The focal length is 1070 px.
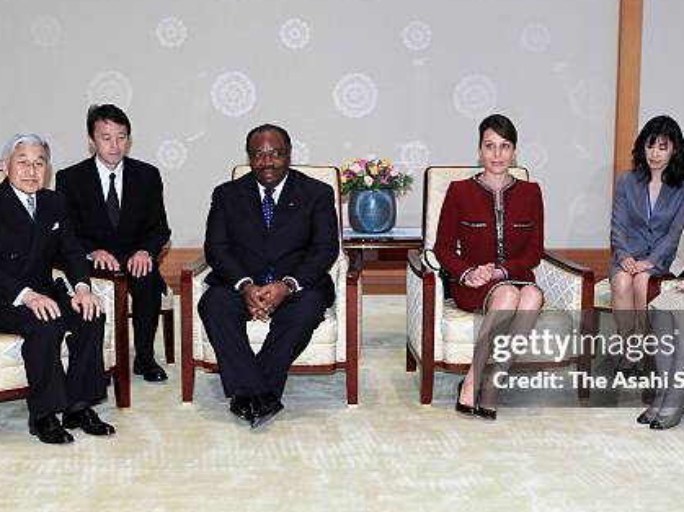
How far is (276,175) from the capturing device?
4992 mm

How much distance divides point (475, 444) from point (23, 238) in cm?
209

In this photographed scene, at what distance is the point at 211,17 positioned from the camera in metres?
7.53

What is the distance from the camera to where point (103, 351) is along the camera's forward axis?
4.74m

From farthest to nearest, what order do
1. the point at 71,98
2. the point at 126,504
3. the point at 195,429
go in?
the point at 71,98 > the point at 195,429 > the point at 126,504

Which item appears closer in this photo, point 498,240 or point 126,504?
point 126,504

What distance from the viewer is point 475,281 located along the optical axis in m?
4.80

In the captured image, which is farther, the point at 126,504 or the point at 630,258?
the point at 630,258

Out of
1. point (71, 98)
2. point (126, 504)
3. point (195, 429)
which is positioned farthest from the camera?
point (71, 98)

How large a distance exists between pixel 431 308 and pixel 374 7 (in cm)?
338

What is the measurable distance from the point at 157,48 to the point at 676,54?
12.2ft

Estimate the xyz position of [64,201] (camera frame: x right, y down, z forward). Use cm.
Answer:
(-124, -24, 484)

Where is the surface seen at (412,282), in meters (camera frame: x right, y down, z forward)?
(0.34, 0.13, 5.20)

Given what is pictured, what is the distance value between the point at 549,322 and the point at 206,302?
5.04 feet

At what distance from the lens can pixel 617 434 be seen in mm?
4411

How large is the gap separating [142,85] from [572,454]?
459 cm

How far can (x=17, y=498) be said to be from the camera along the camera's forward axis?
12.3ft

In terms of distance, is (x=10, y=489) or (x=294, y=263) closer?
(x=10, y=489)

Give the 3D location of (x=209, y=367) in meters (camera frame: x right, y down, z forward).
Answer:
(-0.60, 0.51, 4.89)

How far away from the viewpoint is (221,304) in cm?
474

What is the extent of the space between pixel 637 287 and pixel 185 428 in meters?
2.28

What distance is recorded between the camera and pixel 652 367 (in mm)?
4854

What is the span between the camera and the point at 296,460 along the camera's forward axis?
413 centimetres
